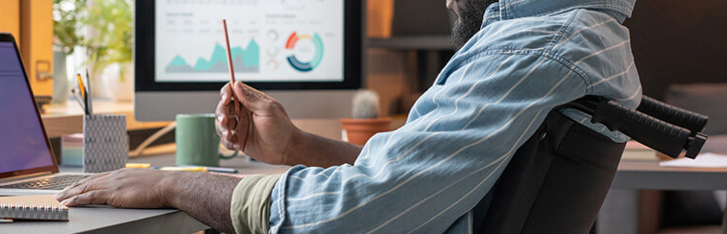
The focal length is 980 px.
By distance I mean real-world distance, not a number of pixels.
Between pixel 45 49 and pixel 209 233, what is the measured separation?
562 mm

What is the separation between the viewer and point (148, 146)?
2.36 meters

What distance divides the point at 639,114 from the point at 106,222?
1.85ft

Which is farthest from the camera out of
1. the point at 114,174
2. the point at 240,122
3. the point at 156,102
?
the point at 156,102

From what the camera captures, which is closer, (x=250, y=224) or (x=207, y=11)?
(x=250, y=224)

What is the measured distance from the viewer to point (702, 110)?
3395mm

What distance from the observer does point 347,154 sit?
1632 millimetres

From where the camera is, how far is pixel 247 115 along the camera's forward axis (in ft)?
5.26

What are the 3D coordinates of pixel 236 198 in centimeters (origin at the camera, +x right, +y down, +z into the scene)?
(-14, 9, 109)

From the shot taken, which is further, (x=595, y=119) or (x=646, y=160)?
(x=646, y=160)

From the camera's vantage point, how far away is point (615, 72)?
1055mm

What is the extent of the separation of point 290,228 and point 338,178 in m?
0.08

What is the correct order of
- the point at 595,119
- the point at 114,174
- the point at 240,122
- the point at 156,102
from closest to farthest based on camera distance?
the point at 595,119 < the point at 114,174 < the point at 240,122 < the point at 156,102

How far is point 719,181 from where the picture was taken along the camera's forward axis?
1.90 m

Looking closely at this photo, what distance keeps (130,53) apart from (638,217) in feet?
4.86

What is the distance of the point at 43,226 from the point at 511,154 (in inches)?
19.1

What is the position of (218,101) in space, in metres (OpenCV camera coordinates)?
(-0.30, -0.03, 2.01)

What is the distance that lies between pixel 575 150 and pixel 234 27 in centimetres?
117

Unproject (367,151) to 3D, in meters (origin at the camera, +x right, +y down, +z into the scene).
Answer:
(0.00, 0.04, 1.05)

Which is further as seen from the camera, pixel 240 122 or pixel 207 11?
pixel 207 11

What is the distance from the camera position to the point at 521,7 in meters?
1.13

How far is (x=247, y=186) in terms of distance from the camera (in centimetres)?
110

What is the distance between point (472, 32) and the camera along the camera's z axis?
1238 millimetres
